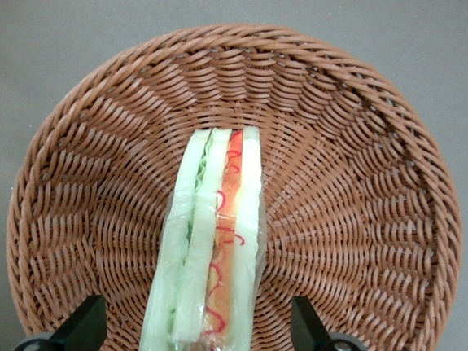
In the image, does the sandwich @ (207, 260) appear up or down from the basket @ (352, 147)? down
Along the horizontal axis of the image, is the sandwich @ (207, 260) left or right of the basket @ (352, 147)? left
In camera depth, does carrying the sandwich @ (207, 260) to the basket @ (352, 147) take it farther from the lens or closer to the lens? farther
